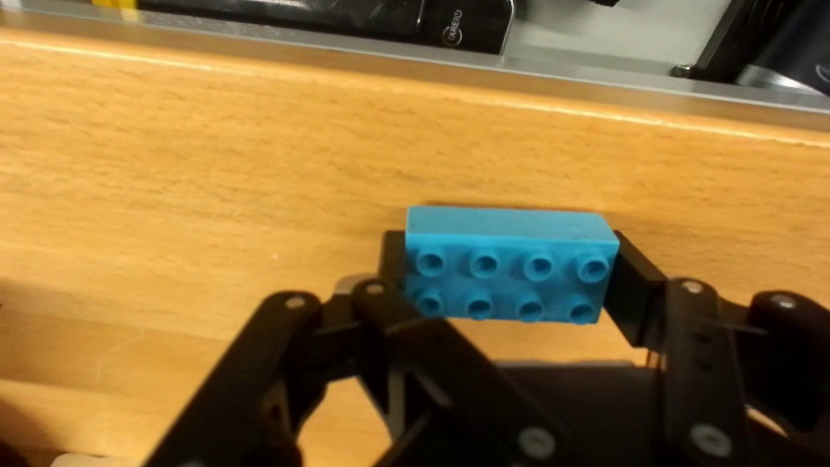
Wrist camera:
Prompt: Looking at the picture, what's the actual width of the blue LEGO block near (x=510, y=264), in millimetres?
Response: 37

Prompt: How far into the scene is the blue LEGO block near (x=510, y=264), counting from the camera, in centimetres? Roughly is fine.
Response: 15

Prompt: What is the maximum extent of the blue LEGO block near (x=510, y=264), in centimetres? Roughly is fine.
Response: 6

